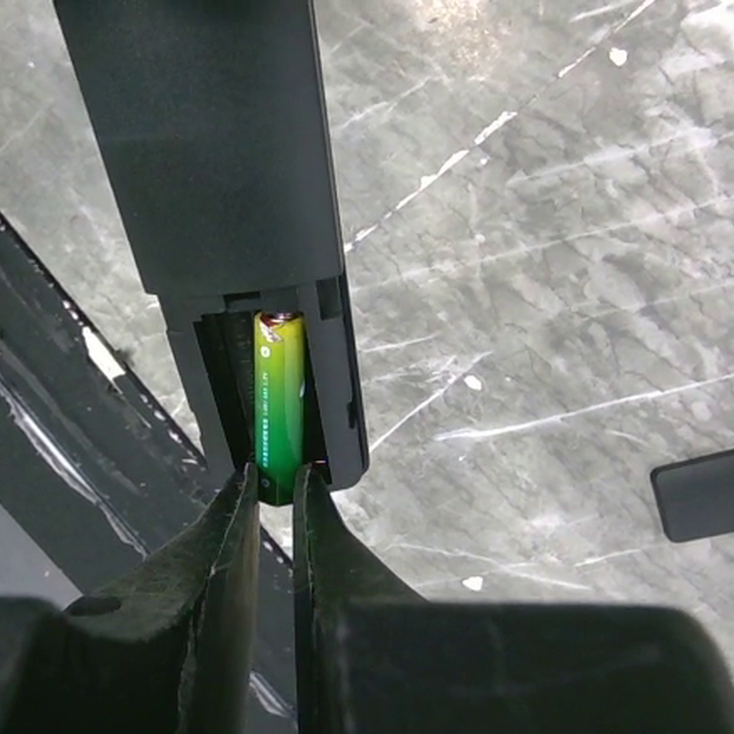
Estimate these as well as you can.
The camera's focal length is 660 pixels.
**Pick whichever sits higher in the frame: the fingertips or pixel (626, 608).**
the fingertips

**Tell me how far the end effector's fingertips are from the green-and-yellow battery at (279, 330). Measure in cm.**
4 cm

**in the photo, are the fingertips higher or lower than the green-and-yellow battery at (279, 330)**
lower

